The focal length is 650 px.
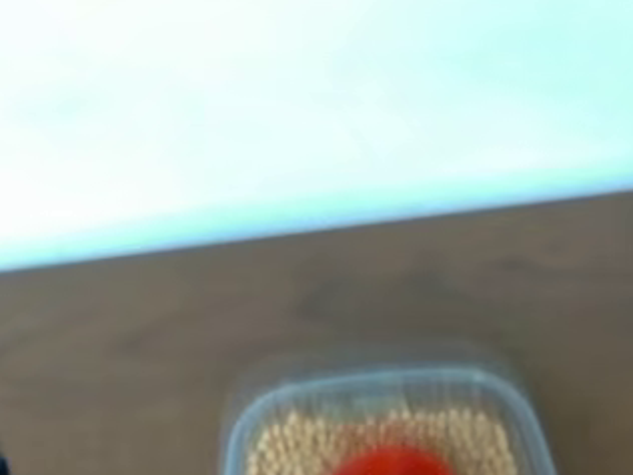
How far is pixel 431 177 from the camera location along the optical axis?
546 mm

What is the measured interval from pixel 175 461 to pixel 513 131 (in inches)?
14.08

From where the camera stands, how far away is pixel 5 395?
0.456 metres

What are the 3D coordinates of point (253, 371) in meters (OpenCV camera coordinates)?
(-0.044, 0.095, 0.455)

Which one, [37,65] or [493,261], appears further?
[493,261]

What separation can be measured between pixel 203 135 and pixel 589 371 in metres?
0.325

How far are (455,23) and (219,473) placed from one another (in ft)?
1.128

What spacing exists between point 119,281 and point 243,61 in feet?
0.684

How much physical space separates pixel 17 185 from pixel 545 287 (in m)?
0.416

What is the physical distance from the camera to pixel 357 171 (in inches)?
21.07

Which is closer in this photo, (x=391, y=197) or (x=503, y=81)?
(x=503, y=81)

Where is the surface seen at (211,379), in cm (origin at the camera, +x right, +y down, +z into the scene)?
(-7.3, 10.0, 45.3)

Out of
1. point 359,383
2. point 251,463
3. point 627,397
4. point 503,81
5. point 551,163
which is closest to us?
point 251,463

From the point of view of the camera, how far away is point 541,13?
0.467 m

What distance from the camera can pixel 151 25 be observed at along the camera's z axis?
17.39 inches

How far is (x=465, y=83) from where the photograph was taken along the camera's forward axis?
49.5 centimetres

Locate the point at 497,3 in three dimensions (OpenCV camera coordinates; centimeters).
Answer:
(12.7, -16.3, 45.9)

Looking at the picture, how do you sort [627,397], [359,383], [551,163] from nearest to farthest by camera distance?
[359,383], [627,397], [551,163]

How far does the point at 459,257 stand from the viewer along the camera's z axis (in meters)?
0.529

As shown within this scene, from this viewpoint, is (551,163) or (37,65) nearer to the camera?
(37,65)

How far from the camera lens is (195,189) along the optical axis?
52.7 centimetres

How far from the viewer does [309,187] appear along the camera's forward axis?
540 mm

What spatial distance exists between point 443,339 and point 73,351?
0.898 feet
